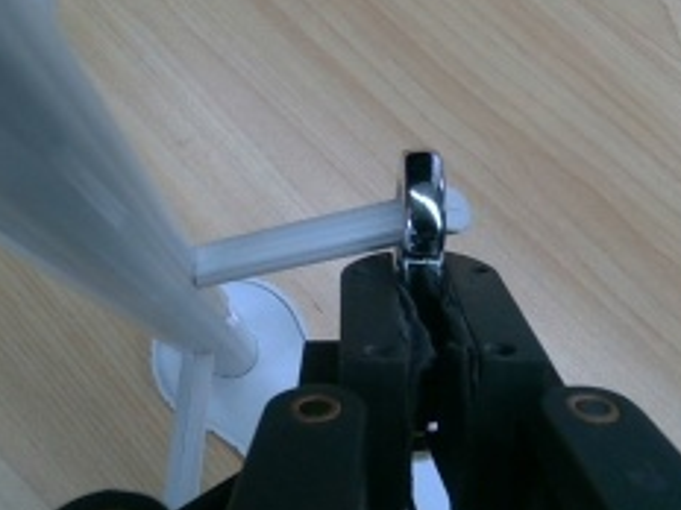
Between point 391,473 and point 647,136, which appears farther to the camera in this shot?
point 647,136

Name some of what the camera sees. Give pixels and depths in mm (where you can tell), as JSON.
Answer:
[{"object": "thin white peg", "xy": [292, 241], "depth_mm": 103}, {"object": "shiny metal ring", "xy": [421, 200]}]

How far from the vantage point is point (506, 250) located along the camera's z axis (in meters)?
0.266

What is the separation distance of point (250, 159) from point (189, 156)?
0.086ft

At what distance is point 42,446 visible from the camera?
24.2cm

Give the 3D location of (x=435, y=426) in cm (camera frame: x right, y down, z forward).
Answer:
(1.3, 2.4, 8.8)

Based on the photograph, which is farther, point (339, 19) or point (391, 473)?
point (339, 19)

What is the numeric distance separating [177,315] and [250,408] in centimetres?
12.1

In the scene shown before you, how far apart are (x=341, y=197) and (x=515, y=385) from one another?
7.90 inches

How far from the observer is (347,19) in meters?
0.293

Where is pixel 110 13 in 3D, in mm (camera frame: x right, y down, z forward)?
(-104, -109, 292)

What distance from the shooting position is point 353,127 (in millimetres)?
279

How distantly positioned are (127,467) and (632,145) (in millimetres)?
249

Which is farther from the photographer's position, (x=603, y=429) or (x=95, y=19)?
(x=95, y=19)

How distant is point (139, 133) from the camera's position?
0.907 ft

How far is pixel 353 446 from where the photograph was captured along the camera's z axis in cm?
6.5

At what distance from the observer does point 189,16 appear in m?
0.292

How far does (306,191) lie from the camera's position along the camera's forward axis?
0.890 ft
